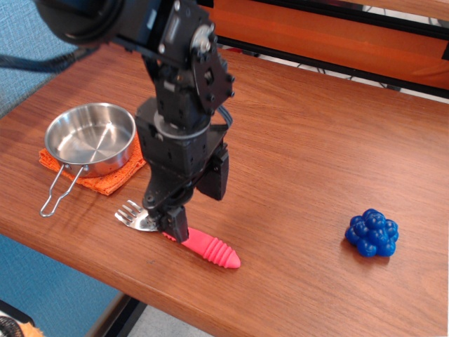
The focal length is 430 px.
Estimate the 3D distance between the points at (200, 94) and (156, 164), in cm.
8.6
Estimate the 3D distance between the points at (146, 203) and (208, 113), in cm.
7.8
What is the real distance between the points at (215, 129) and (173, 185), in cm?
6.9
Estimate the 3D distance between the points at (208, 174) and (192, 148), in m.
0.073
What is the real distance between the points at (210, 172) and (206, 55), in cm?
14.0
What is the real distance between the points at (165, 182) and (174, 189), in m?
0.010
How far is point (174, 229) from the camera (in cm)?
32.7
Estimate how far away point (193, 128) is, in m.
0.288
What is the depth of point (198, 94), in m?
0.265
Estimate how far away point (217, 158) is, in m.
0.358
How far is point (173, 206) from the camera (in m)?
0.319
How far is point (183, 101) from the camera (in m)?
0.271
